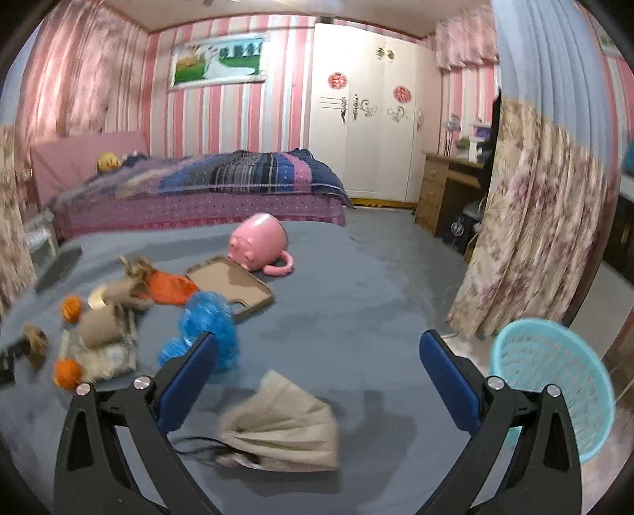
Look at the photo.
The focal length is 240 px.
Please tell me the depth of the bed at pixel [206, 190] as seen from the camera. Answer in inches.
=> 44.0 inches
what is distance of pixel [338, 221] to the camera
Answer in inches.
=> 48.6 inches
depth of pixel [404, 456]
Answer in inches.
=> 5.3 inches
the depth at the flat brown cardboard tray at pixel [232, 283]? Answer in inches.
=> 12.8 inches
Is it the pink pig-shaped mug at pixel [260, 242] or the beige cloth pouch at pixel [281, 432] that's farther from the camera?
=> the pink pig-shaped mug
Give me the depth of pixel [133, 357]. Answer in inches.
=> 7.0 inches
